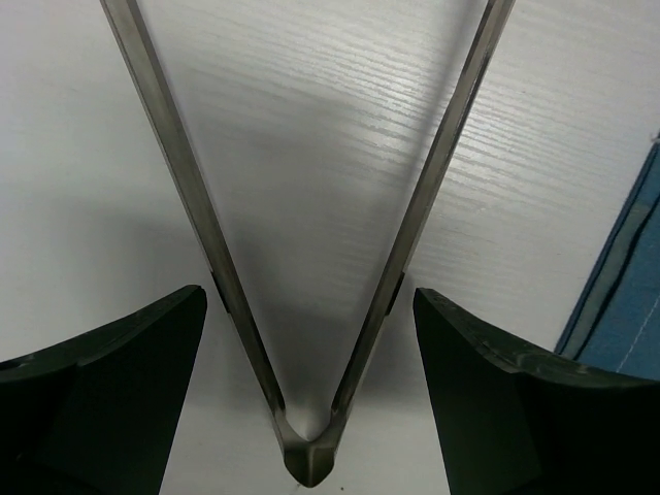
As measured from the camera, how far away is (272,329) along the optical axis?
0.549ft

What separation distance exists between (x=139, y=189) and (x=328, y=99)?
7.7 centimetres

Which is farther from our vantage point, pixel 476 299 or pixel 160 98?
pixel 476 299

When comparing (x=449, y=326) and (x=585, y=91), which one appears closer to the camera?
(x=449, y=326)

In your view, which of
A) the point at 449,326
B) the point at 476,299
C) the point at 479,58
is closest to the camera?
the point at 449,326

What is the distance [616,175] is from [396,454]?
0.147 m

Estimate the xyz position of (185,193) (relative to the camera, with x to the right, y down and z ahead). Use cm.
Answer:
(-5.2, -2.2, 15.2)

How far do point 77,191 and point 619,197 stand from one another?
20.5cm

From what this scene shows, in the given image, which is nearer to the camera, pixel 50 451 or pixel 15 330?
pixel 50 451

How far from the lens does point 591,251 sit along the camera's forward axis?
157 millimetres

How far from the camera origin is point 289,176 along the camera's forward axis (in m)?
0.150

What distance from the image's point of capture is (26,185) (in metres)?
0.152

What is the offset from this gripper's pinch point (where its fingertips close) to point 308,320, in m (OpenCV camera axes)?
(0.000, 0.011, 0.017)

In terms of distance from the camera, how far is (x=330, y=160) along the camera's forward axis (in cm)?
14.8

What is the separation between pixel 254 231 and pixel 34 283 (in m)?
0.094

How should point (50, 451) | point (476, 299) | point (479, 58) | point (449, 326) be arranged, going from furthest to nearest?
point (476, 299)
point (479, 58)
point (449, 326)
point (50, 451)

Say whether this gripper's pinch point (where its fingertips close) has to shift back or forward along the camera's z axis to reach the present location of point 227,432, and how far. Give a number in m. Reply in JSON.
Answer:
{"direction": "forward", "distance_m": 0.033}

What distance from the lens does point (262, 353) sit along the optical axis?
0.171 metres

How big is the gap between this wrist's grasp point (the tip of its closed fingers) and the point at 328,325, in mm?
23

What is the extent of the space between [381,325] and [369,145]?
7.2cm

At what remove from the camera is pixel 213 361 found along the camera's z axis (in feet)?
0.564

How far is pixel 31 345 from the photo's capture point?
0.171 m

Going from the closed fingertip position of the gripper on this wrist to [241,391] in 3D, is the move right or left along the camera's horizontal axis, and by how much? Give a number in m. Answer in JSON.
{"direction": "left", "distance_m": 0.030}

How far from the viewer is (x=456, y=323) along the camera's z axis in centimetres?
10.5

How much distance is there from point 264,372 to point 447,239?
0.094 meters

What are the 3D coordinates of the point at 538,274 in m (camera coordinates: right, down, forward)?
(0.086, 0.009, 0.160)

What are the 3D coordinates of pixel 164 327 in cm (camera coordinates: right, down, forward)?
(-4.5, 2.2, 11.6)
